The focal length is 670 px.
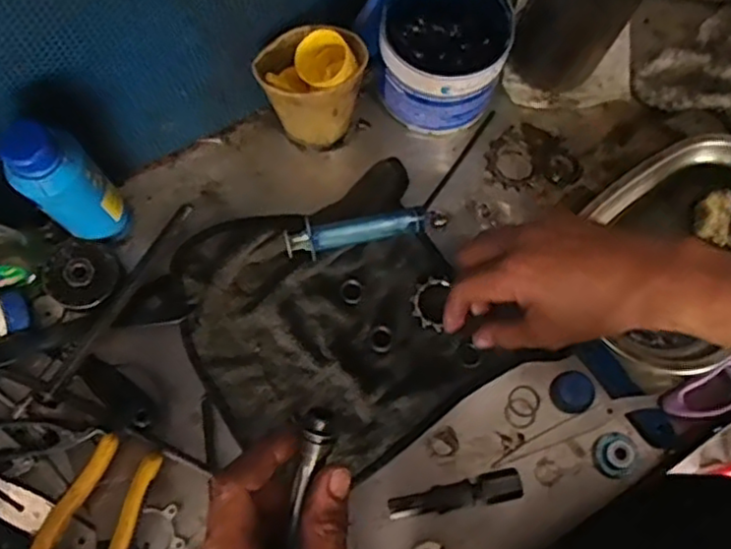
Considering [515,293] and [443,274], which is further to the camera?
[443,274]

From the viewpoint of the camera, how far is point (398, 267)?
540mm

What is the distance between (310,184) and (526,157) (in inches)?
7.45

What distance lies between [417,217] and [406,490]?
210 mm

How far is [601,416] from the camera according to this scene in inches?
19.52

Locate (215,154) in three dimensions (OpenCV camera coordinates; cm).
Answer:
(-12.8, -10.2, 57.1)

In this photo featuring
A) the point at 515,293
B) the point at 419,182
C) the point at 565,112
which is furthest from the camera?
the point at 419,182

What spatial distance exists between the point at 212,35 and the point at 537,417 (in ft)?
1.216

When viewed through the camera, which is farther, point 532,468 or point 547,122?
point 547,122

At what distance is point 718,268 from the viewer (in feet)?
1.296

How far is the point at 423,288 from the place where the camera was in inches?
20.91

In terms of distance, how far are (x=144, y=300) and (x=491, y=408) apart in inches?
11.13

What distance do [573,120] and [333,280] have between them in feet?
0.850

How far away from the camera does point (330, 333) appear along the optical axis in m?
0.519

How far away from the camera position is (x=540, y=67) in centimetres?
58.0

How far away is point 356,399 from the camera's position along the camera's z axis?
0.506 metres

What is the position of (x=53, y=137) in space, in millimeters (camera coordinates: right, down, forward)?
(-197, -87, 421)

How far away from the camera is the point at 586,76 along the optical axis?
1.920 feet

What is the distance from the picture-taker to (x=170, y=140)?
1.823 ft

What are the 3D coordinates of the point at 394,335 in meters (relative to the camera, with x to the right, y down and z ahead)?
(0.022, 0.048, 0.521)

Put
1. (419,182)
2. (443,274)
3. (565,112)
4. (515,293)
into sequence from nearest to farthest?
1. (515,293)
2. (443,274)
3. (565,112)
4. (419,182)

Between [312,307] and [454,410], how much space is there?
0.136 metres

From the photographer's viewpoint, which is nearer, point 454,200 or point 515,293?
point 515,293
